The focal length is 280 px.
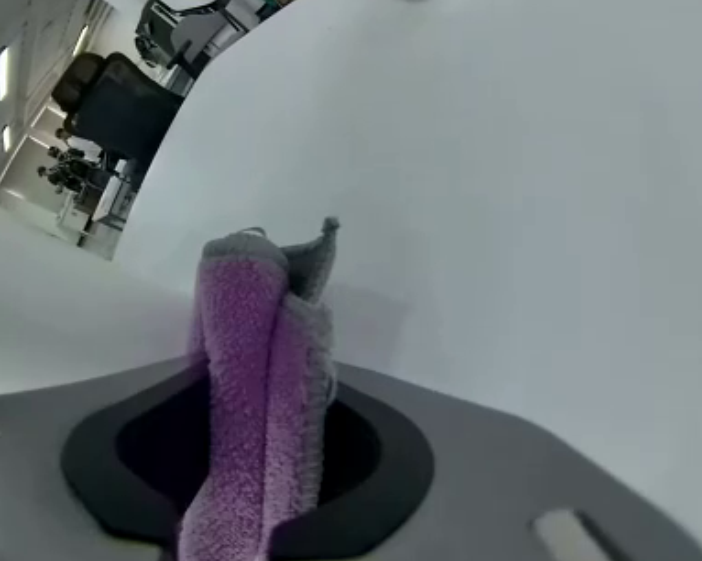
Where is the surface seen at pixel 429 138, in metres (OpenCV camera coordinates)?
(0.044, -0.070, 0.135)

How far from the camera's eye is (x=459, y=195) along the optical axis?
12.0 centimetres

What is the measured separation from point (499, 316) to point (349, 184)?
3.87 inches

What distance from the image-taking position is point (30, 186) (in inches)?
98.15

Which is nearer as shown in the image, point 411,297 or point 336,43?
point 411,297

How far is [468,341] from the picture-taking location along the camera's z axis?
0.336 ft

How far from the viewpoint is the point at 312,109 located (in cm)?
18.5

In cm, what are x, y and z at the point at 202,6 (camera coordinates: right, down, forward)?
(-92.1, -197.3, 119.2)

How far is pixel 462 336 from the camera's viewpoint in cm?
10.4

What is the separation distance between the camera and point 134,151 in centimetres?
98.5

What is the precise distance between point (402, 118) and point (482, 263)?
9.4 cm

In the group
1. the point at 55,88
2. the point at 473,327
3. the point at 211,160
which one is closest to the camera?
the point at 473,327

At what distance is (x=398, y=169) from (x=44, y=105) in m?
6.461

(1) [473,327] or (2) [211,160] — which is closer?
(1) [473,327]

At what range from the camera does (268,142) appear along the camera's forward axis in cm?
19.8

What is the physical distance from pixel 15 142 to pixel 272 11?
515.8 cm

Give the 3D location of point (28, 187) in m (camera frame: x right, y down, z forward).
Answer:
(-5.427, -1.351, 2.472)

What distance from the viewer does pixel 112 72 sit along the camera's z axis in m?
0.783

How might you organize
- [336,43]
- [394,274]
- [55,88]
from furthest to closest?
[55,88] > [336,43] > [394,274]

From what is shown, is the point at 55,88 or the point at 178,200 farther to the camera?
the point at 55,88

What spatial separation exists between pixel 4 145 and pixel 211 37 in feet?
16.271

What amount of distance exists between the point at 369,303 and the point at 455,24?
185mm

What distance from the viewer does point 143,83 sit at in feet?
2.965
